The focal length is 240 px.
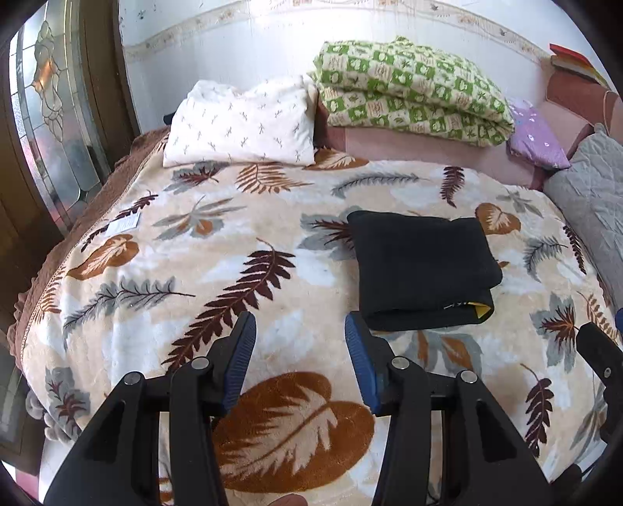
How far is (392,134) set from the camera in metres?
0.514

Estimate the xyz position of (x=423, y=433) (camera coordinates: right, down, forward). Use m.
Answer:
(0.033, 0.047, 0.044)

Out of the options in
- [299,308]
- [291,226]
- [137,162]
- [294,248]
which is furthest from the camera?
[137,162]

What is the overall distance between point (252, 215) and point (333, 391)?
0.289m

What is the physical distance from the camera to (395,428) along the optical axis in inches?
1.90

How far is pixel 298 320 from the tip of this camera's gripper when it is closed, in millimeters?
115

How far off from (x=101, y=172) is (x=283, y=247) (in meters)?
0.965

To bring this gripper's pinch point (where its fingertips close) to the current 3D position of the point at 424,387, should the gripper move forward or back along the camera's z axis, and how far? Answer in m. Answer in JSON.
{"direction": "back", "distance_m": 0.070}

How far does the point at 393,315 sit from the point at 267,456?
171 mm

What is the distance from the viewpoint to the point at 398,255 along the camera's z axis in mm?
236

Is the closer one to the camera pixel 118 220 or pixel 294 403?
pixel 294 403

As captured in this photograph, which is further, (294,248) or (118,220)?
(118,220)

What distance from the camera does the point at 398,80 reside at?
35.4 cm

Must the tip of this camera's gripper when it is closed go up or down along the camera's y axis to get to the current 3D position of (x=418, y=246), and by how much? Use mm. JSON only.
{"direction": "up", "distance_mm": 44}

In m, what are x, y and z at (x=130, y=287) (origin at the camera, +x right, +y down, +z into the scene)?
(-0.228, 0.043, 0.263)

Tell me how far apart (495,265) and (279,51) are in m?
0.923

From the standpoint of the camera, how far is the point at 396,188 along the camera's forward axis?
1.437 ft

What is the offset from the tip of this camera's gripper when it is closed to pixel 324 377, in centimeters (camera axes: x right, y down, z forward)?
(2.3, 7.4, 6.2)

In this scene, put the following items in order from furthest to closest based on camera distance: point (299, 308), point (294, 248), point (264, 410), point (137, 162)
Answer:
point (137, 162)
point (294, 248)
point (299, 308)
point (264, 410)

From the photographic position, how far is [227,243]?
0.328m

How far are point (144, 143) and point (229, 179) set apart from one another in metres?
0.412

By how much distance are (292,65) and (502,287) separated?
0.904m

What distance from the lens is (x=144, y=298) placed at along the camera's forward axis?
25.1 centimetres

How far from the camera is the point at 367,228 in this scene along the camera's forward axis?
27.0 cm

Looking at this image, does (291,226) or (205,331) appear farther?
(291,226)

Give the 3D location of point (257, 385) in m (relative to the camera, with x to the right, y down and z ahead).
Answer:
(-0.037, 0.114, 0.186)

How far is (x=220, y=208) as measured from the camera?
1.333ft
